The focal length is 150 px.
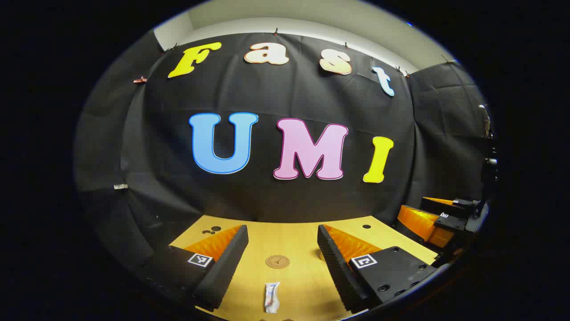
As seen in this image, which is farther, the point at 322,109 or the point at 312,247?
the point at 322,109

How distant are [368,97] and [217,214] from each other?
1172 millimetres

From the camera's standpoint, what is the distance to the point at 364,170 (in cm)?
73.0

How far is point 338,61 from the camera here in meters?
0.592

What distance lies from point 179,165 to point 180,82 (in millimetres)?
545

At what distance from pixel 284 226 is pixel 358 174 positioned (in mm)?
531

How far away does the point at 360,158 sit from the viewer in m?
0.716

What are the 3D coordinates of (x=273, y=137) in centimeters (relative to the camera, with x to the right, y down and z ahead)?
(-5.6, -13.8, 64.2)

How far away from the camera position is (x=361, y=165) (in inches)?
28.47

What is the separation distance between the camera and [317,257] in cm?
45.6

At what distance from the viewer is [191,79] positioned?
52.3 centimetres

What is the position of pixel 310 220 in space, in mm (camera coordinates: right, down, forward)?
(146, 381, 774)

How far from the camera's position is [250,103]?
598 mm

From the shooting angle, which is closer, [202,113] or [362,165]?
[202,113]

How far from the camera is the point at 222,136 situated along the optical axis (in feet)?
1.978

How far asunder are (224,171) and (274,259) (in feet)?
1.612

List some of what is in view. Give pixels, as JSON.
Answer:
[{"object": "toothpaste", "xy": [272, 297]}]
